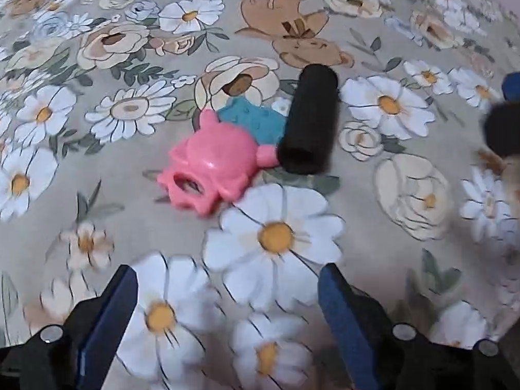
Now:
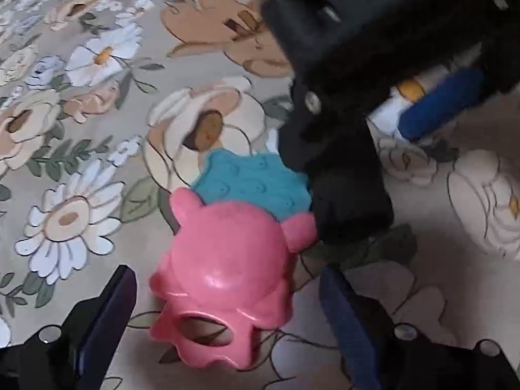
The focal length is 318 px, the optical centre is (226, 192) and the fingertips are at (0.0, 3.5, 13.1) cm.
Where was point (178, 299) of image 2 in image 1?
[181, 164]
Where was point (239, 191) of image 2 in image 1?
[243, 123]
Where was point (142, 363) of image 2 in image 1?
[141, 198]
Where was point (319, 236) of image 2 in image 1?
[279, 163]
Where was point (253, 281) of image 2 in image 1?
[228, 169]
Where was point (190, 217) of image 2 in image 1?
[208, 125]
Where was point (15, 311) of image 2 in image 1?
[66, 154]
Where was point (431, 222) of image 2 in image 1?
[355, 182]
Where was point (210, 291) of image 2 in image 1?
[202, 166]
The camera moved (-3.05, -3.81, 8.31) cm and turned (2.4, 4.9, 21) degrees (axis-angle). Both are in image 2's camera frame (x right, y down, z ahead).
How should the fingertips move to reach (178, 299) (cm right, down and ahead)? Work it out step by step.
In image 1: (181, 164)
Lens distortion: small
Without the rotation = (181, 164) rotated by (-2.4, -4.9, -21) degrees = (149, 200)
Disparity in y = 200 − 299 = -99 px
Pixels from centre = 200 − 192 = 8 px
Depth = (focal length × move down − pixels from centre × move ahead) / disparity = (318 × (-3.81) − 8 × 8.31) / (-99) = (-1211.58 − 66.48) / (-99) = -1278.06 / (-99) = 12.9 cm
Right of the camera ≈ -2.1 cm
Down from the camera ≈ 4.6 cm
From the fingertips = (right, down, depth) − fingertips = (-2.1, 4.6, 12.9) − (0.0, 3.5, 13.1) = (-2.1, 1.1, -0.2) cm
Is that point where the fingertips would close? maybe
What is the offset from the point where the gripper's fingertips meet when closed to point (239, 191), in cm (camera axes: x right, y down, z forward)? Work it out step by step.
In image 1: (243, 123)
Lens distortion: small
Without the rotation = (243, 123) rotated by (-2.4, -4.9, -21) degrees = (193, 140)
Disparity in y = 140 − 191 = -51 px
Pixels from centre = 140 − 192 = -52 px
Depth = (focal length × move down − pixels from centre × move ahead) / disparity = (318 × (-3.81) − (-52) × 8.31) / (-51) = (-1211.58 − (-432.12)) / (-51) = -779.46 / (-51) = 15.3 cm
Right of the camera = (x − centre x) × depth / focal length = (239 − 226) × 15.3 / 318 = 0.6 cm
Down from the camera = (y − centre y) × depth / focal length = (191 − 192) × 15.3 / 318 = 0.0 cm
From the fingertips = (right, down, depth) − fingertips = (0.6, 0.0, 15.3) − (0.0, 3.5, 13.1) = (0.6, -3.5, 2.2) cm
Is that point where the fingertips would close? no
